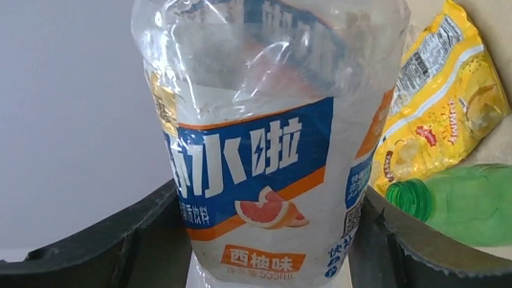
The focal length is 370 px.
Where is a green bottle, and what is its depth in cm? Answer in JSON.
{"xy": [482, 205], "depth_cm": 24.2}
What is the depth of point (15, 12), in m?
0.507
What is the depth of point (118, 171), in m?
0.624
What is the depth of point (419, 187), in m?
0.250
